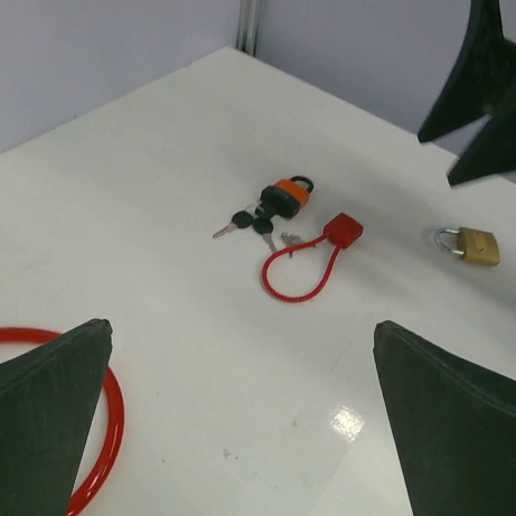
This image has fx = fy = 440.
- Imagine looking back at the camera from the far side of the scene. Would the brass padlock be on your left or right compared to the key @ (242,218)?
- left
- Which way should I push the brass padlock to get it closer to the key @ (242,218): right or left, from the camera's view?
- left
